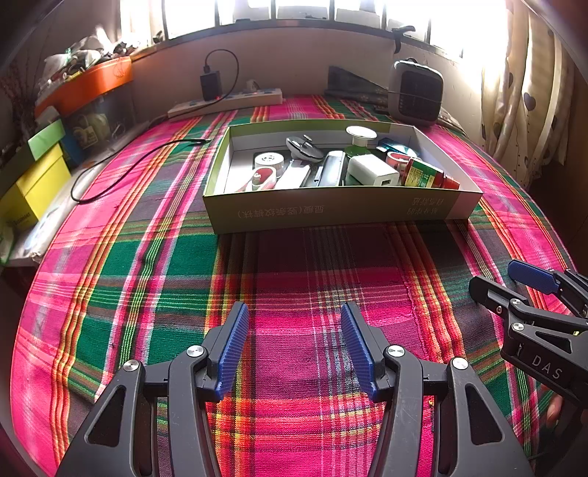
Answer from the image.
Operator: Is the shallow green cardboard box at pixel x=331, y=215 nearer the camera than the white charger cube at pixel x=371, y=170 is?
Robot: yep
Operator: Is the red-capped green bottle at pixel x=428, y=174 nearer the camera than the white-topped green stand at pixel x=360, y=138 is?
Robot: yep
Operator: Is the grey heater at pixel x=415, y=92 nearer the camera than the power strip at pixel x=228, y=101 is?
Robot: yep
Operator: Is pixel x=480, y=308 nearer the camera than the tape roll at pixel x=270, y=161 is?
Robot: yep
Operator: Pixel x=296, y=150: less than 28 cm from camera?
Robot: yep
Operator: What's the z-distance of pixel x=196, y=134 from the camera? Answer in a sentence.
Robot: The depth of pixel x=196, y=134 is 31.3 cm.
